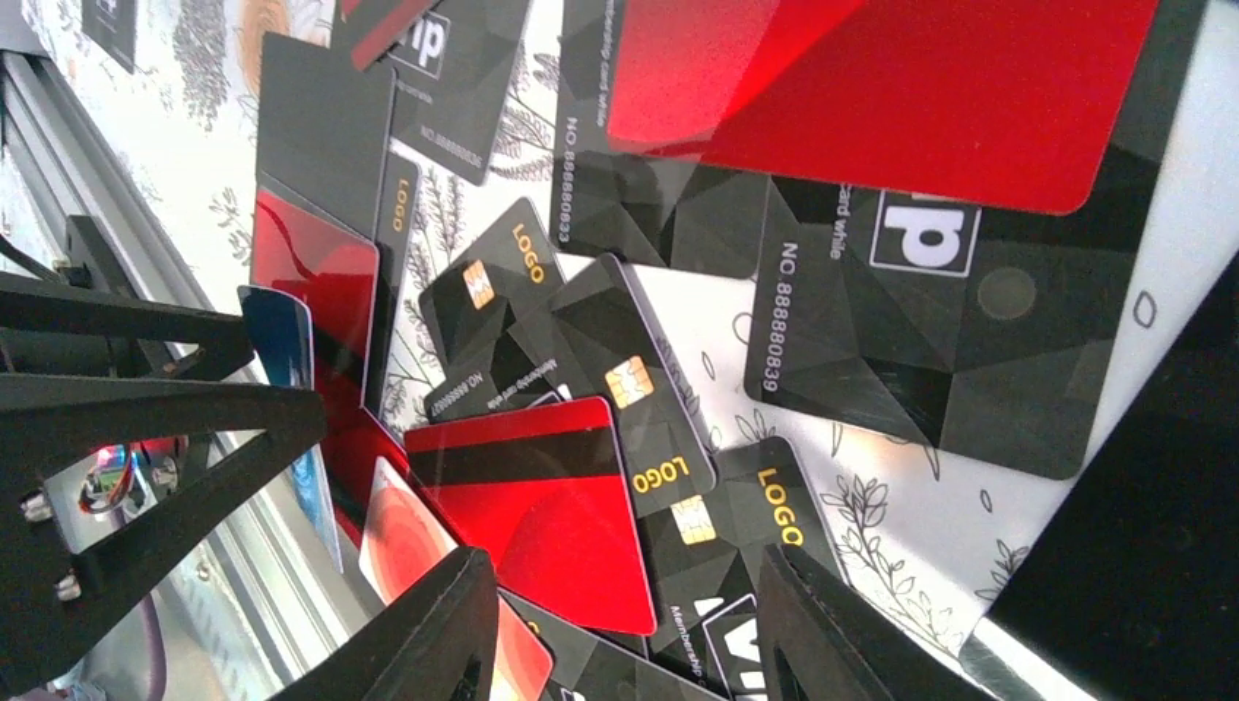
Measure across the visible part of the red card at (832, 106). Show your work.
True size ≈ 8.5 cm
Edges: (612, 106), (1119, 106)
Size in pixels = 1119 − 612 = 507 px
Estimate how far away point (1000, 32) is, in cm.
8.8
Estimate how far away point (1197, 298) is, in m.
0.079
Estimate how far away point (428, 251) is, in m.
0.176
